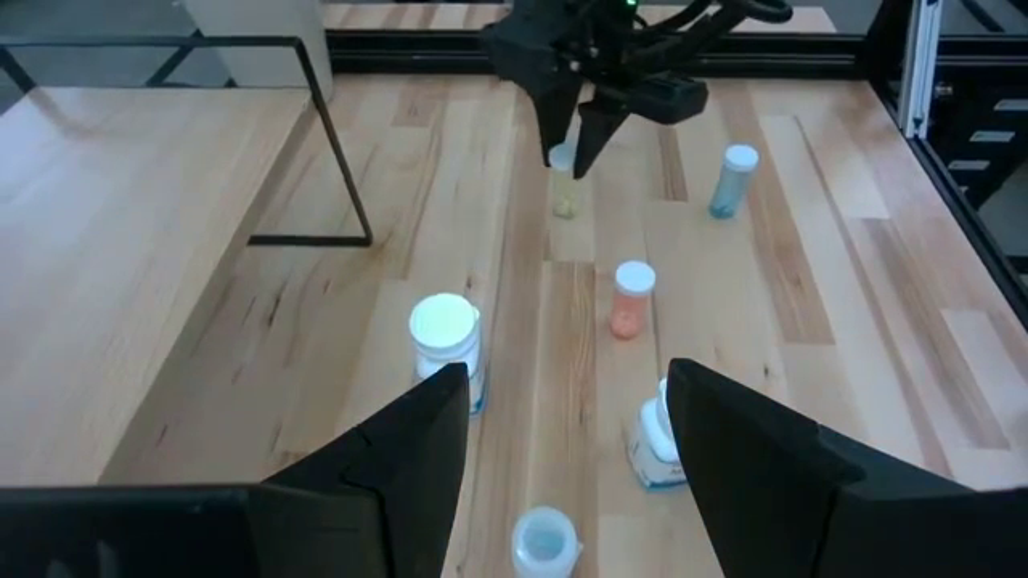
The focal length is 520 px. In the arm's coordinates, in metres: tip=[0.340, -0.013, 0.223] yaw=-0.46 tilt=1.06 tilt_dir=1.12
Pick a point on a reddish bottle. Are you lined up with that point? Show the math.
Reddish bottle: at (633, 301)
Going straight down, the gripper lands: below the image
Offset right in the image ≈ 0.065 m
Offset up in the image ≈ 0.171 m
Image right, in the arm's axes = (cos(yaw), sin(yaw)) = (cos(-0.46), sin(-0.46)) = (0.896, -0.444)
Image up, in the arm's axes = (-sin(yaw), cos(yaw)) = (0.444, 0.896)
Move = offset right × image right + offset up × image up = 0.065 × (0.896, -0.444) + 0.171 × (0.444, 0.896) = (0.134, 0.124) m
New position = tip + move = (0.340, -0.013) + (0.134, 0.124) = (0.474, 0.111) m
Length of the move = √(0.134² + 0.124²) = 0.183 m
Lined up (within 0.02 m)? 0.183 ≥ 0.02, so no
